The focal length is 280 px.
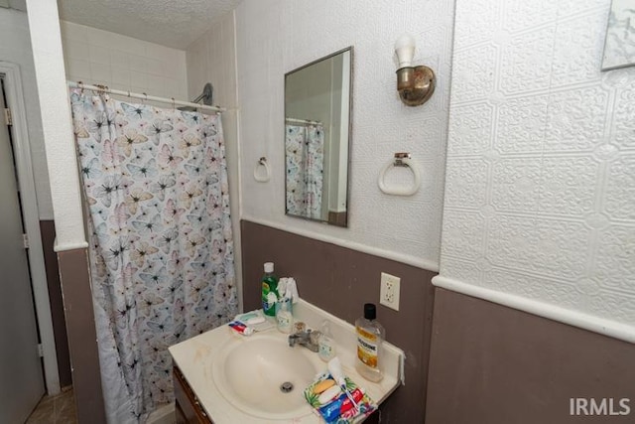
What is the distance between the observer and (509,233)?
1.93ft

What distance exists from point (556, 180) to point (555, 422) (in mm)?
480

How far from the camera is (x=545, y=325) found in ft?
1.82

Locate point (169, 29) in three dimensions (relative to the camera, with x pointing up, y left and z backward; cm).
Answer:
(113, 92, -171)

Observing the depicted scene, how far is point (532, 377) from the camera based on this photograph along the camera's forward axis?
0.58m

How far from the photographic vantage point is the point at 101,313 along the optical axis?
1.29 meters

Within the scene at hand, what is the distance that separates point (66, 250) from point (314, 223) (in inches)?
41.0

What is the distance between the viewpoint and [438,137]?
744 millimetres

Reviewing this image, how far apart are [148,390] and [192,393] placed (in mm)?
917

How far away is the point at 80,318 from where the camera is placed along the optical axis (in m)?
1.22

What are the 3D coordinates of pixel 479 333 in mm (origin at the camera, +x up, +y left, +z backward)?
(-281, -377, -643)

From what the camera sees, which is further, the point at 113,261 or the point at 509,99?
the point at 113,261

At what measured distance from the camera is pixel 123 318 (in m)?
1.37

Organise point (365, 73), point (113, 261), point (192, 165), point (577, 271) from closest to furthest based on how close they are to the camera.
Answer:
point (577, 271), point (365, 73), point (113, 261), point (192, 165)

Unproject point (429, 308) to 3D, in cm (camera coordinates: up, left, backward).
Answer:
(-28, -32, -79)

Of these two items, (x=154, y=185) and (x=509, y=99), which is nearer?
(x=509, y=99)

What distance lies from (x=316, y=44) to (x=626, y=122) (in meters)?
0.94

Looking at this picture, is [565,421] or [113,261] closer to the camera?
[565,421]

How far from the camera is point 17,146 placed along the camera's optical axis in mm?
1605

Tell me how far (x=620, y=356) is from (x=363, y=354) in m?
0.61

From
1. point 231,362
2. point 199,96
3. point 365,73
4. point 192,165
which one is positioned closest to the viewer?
point 365,73

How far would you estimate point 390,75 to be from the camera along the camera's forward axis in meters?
0.84

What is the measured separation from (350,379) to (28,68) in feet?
7.76
